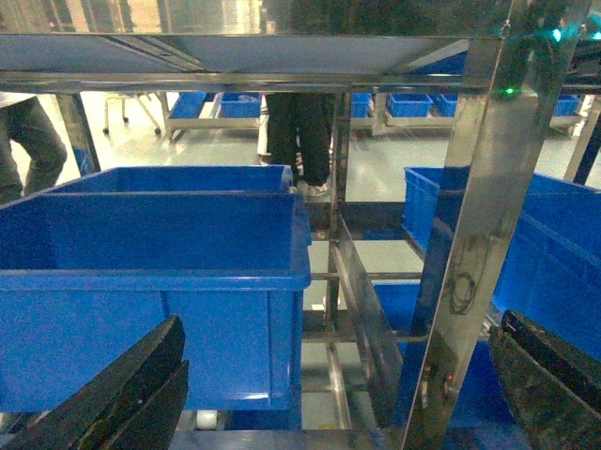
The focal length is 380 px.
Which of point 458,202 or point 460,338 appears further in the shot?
point 460,338

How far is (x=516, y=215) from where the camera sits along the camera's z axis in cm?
22.7

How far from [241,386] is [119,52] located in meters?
0.340

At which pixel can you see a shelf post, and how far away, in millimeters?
[470, 234], 234 millimeters

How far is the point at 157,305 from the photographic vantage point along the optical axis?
0.359 meters

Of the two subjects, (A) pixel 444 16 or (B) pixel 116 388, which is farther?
(A) pixel 444 16

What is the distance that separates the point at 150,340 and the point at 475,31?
0.188 meters

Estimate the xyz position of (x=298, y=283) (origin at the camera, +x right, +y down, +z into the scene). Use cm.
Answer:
(-1.0, 4.4, 34.7)

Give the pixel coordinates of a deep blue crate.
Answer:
(159, 273)

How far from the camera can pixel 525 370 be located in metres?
0.089

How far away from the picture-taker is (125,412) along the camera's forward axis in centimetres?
7.3

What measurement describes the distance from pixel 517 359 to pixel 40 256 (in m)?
0.739

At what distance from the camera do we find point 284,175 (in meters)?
0.887

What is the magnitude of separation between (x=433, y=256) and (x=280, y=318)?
0.579 ft

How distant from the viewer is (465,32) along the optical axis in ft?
0.579

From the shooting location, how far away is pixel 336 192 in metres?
1.036

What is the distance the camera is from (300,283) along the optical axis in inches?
13.67

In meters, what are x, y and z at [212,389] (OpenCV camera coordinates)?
(-0.105, 0.170, 0.416)

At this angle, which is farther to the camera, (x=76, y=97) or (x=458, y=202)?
(x=76, y=97)
